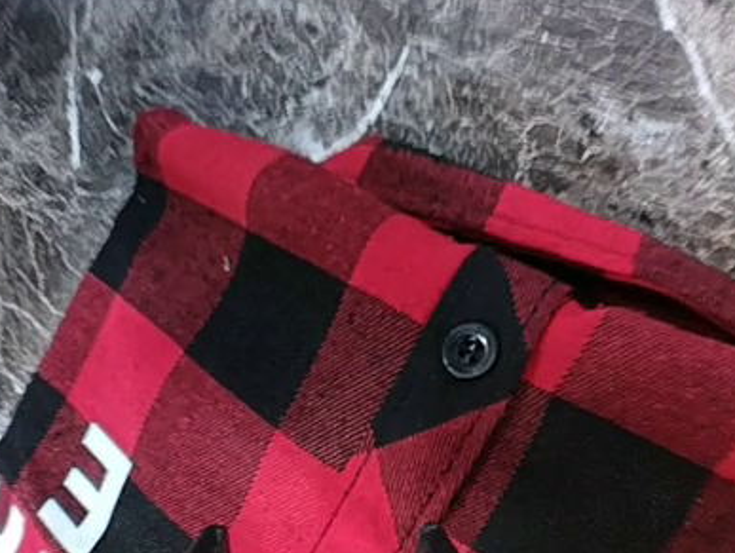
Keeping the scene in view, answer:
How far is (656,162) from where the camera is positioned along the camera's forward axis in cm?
17.0

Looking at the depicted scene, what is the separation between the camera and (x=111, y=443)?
174mm

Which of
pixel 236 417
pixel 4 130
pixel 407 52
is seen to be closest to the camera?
pixel 236 417

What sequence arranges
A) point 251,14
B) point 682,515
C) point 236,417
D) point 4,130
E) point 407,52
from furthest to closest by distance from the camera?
point 4,130
point 251,14
point 407,52
point 236,417
point 682,515

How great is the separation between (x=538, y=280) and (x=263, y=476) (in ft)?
0.260

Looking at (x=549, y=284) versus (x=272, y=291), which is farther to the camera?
(x=272, y=291)

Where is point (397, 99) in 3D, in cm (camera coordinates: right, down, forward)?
(1.0, -5.6, 20.1)

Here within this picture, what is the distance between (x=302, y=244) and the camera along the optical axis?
0.161 m

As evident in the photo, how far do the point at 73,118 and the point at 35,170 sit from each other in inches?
1.15

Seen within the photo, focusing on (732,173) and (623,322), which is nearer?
(623,322)

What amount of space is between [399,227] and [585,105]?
0.073 meters

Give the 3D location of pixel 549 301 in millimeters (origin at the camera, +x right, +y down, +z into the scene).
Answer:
(39, 6, 136)

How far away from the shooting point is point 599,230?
0.152m

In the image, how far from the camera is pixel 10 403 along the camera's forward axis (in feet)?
0.791

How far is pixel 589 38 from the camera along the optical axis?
18.2 centimetres

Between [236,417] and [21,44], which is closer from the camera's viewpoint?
[236,417]

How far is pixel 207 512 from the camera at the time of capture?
15.6 centimetres

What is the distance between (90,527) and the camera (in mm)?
168

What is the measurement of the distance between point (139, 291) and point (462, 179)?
0.099 metres

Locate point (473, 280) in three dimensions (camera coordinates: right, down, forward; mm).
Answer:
(23, 1, 143)

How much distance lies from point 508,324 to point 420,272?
0.078ft

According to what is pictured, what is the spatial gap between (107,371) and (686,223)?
0.172 m

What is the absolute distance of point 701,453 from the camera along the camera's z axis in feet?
0.398
